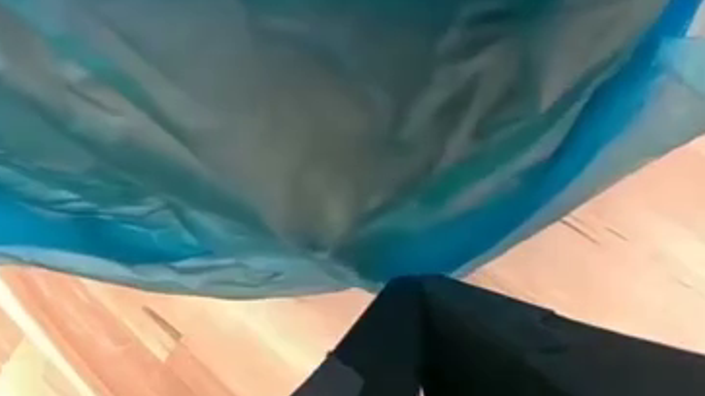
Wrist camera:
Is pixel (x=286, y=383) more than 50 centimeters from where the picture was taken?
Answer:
nope
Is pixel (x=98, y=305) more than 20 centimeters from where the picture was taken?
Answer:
yep
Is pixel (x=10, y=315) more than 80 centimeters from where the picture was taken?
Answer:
nope
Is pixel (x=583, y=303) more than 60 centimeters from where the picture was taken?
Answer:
nope
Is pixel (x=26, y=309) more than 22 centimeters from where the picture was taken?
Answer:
yep
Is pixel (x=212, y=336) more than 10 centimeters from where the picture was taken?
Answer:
yep
